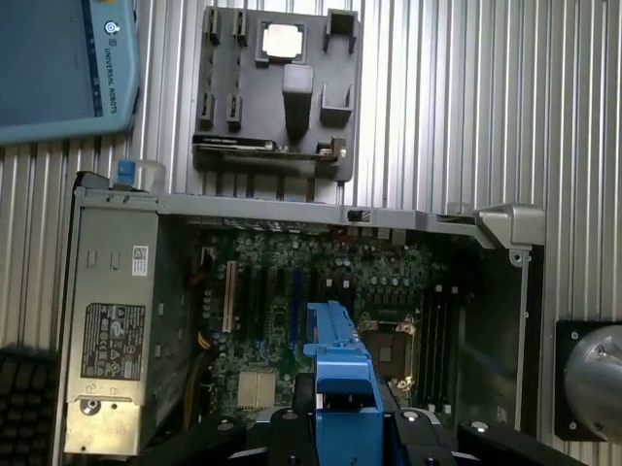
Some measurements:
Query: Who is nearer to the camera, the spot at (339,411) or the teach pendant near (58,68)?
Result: The spot at (339,411)
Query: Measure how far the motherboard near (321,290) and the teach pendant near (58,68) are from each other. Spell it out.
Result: Four hundred twenty-two millimetres
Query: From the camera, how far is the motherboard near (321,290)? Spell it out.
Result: Four hundred seventy-six millimetres
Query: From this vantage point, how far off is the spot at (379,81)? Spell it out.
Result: Five hundred nine millimetres
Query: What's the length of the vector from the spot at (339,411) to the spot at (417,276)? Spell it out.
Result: Three hundred ninety-eight millimetres
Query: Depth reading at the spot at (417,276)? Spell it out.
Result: Four hundred eighty-four millimetres
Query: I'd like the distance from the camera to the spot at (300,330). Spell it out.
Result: Four hundred seventy-six millimetres
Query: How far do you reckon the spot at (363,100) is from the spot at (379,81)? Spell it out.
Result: Thirty-four millimetres
